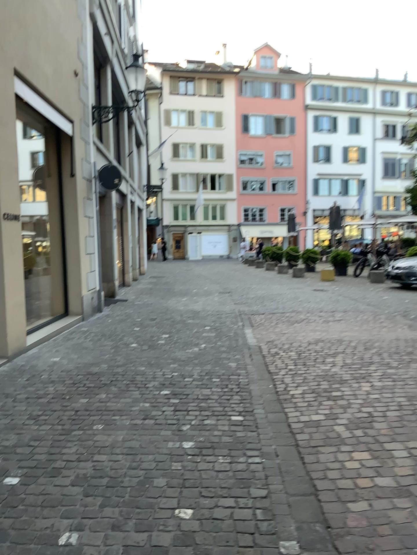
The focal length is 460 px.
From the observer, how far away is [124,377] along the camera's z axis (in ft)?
14.8

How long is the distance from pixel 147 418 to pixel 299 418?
1144 millimetres

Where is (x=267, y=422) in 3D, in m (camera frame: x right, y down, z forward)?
(0.44, 1.12, 3.42)

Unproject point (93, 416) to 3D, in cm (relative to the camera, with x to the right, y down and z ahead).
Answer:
(-87, 111, 352)

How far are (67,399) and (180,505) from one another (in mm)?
1887

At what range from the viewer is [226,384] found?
173 inches

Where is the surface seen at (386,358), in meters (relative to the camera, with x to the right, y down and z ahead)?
(1.86, 0.90, 4.80)

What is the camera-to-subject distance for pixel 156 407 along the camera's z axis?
3.73 m

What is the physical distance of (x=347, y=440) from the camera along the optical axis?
3029 millimetres

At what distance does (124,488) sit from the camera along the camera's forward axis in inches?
98.3

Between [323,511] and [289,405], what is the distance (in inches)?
59.0

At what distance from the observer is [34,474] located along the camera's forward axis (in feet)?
8.66

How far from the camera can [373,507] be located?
228cm

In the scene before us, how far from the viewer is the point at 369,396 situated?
3816 mm

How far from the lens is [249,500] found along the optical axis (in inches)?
93.9
